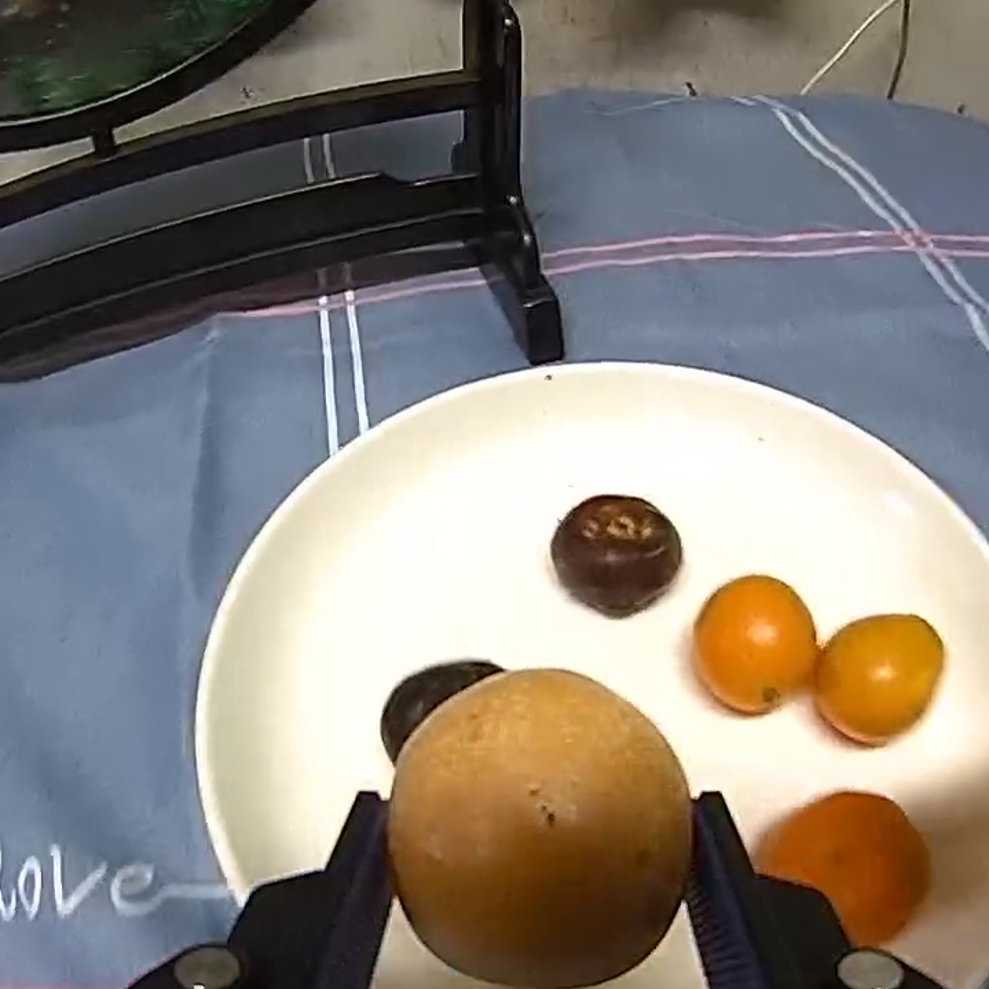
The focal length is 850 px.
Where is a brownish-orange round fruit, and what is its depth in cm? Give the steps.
Position in the image: (753, 625)
Endpoints: (700, 680), (805, 607)
Size in the image = sqrt((805 - 700)^2 + (680 - 607)^2) = 128 px
True size: about 3.7 cm
Distance = focal length * true size / size in the image = 850 * 3.7 / 128 = 24.6 cm
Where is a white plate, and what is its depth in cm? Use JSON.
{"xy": [409, 557], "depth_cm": 28.0}
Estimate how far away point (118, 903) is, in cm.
21.1
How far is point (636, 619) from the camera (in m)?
0.274
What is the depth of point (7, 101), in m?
0.251
